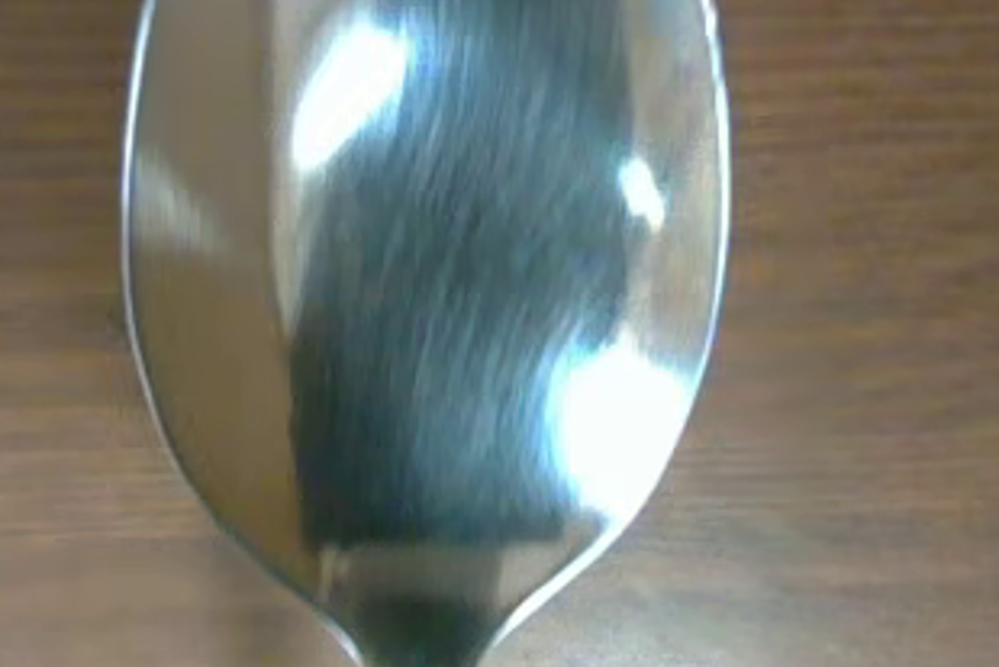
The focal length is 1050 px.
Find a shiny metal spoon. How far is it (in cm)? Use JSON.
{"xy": [426, 175], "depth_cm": 7.7}
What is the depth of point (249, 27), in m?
0.074
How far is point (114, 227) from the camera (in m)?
0.124
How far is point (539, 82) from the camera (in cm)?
7.6
